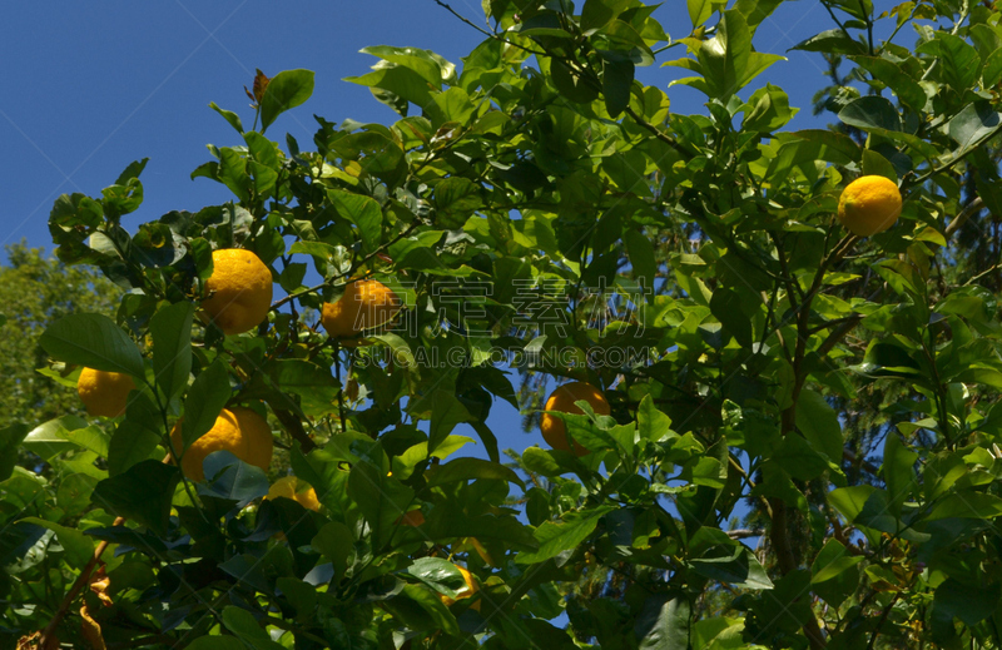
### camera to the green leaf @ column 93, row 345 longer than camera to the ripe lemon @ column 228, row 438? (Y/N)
N

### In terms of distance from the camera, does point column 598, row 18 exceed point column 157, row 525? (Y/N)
Y

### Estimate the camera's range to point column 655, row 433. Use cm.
100.3 cm

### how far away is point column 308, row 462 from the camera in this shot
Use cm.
93.5 cm

